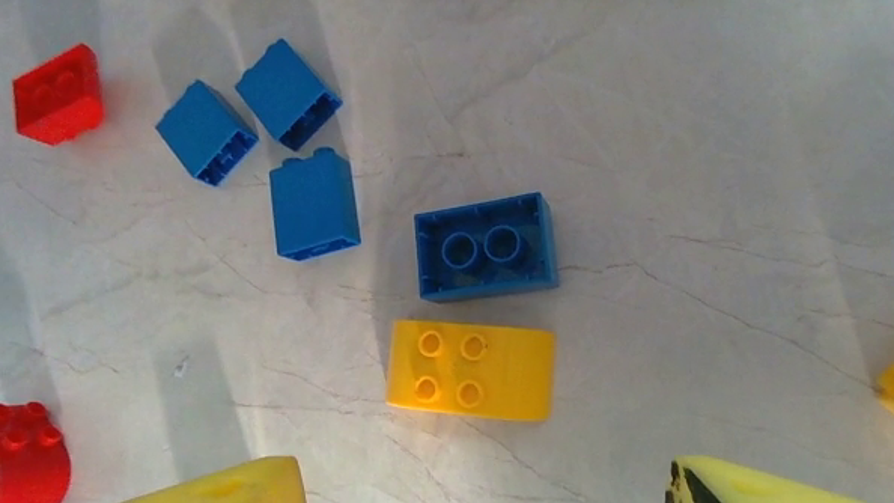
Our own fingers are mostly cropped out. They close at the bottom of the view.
| fingertip-to-small red brick at pixel (57, 94) displacement (mm) | left: 211, up: 19, forward: 231 |
| fingertip-to-yellow four-stud brick at pixel (470, 368) lateral offset (mm) | left: 4 |
| end effector advance needed to reach the studs-up blue brick at pixel (486, 244) (mm) | 124 |
| the studs-up blue brick at pixel (486, 244) offset from gripper (L/R) (mm) | right: 2 |
| end effector to the yellow four-stud brick at pixel (470, 368) axial (mm) | 102 |
